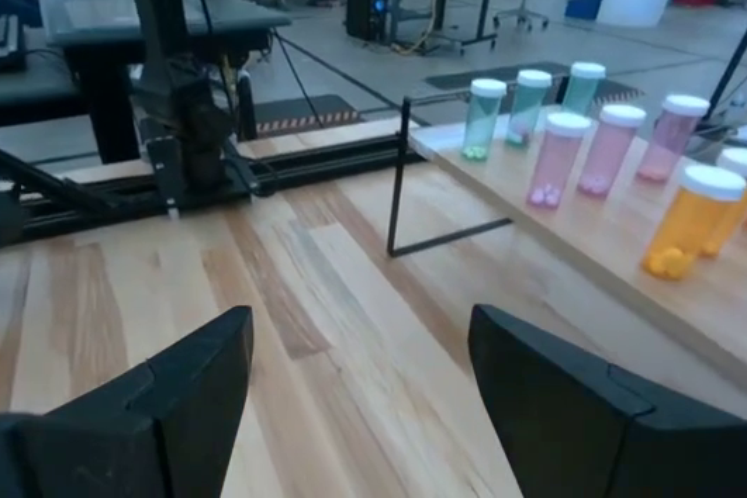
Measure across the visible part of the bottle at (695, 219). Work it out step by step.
Actual size ≈ 6.5 cm
Endpoints: (668, 279), (719, 168)
Apparent size = √((719 − 668)² + (279 − 168)²) = 122 px
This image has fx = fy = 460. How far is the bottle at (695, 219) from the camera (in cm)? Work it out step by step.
Depth = focal length × actual size ÷ apparent size = 460 × 6.5 ÷ 122 = 24.5 cm
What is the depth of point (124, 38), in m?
0.818
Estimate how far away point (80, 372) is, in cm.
38.5
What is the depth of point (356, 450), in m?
0.330
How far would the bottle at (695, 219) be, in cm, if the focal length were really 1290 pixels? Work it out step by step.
Depth = focal length × actual size ÷ apparent size = 1290 × 6.5 ÷ 122 = 68.7 cm
